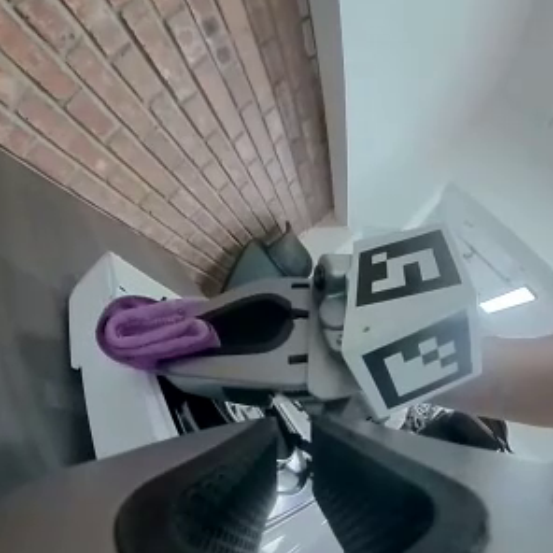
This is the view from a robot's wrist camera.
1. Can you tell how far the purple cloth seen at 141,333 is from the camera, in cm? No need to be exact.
The depth is 17 centimeters.
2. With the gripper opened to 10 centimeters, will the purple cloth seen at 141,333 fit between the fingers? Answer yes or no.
Yes
